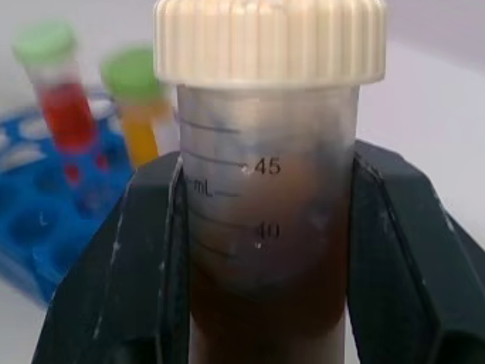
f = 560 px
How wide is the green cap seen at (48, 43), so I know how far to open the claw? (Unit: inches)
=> Looks like 1.3 inches.
